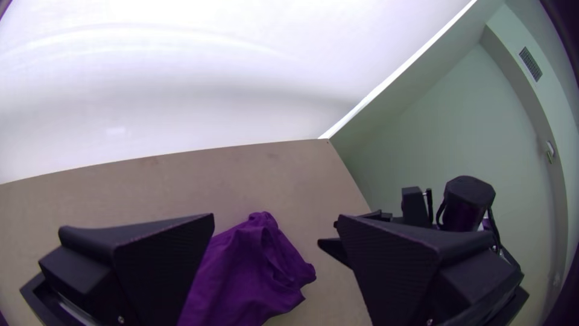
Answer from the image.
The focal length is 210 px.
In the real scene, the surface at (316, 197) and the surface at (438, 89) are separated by 154cm, point to point.
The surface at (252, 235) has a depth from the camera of 32cm.
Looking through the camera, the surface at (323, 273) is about 43cm away.
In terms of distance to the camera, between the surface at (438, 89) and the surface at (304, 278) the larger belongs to the surface at (438, 89).
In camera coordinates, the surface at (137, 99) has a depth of 31cm.
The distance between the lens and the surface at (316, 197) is 55cm.
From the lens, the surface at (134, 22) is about 19cm away.
